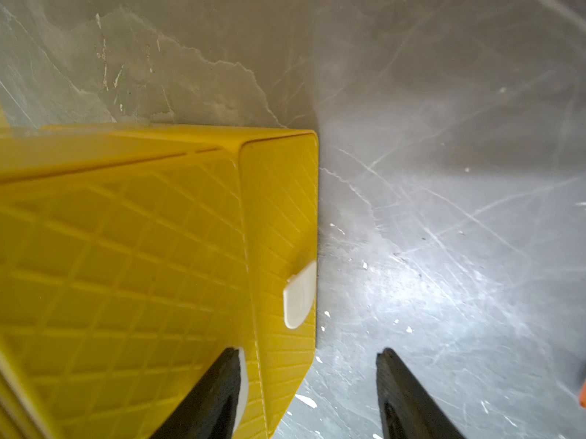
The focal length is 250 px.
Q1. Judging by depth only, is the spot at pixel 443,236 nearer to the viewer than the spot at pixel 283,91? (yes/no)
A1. Yes.

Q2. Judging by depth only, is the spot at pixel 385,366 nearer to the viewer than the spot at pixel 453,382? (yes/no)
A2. Yes.

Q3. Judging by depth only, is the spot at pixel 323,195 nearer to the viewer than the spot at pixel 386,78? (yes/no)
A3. No.

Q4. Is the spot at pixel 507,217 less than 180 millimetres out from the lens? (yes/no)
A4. Yes.

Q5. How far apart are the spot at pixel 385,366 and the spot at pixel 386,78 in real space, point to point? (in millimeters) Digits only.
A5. 126

